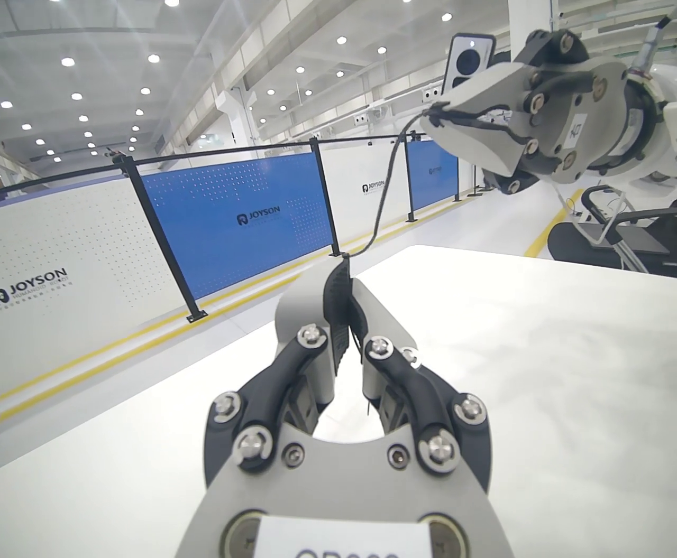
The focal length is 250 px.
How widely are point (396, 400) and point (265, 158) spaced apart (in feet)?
8.109

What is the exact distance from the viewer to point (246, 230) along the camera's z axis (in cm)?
215.2

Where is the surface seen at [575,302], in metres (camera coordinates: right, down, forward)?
(0.363, 0.036, 0.379)

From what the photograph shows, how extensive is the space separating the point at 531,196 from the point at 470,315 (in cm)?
393.7

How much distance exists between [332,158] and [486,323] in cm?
261.9

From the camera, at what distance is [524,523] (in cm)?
16.4

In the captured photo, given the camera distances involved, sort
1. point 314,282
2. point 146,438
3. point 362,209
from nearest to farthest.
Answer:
point 314,282 → point 146,438 → point 362,209

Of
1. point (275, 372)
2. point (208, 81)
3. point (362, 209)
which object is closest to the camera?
point (275, 372)

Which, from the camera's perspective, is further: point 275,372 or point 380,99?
point 380,99

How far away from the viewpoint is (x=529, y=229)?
7.610ft

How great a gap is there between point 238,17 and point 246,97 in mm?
1525

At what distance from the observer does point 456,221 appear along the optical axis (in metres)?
3.141

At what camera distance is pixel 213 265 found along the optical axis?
2.023m

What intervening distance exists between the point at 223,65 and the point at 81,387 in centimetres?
525.5

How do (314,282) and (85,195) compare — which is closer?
(314,282)

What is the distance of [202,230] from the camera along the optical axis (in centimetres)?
193.3

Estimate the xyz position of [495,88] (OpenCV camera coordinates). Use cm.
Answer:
(7.2, -9.0, 11.3)

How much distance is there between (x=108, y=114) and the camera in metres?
4.498

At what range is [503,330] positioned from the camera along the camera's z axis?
14.17 inches

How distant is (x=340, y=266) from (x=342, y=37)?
5711 mm

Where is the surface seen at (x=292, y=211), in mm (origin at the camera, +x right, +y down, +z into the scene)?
(-480, -649, 2401)

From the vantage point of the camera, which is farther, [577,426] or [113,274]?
[113,274]

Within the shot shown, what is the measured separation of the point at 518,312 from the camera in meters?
0.387
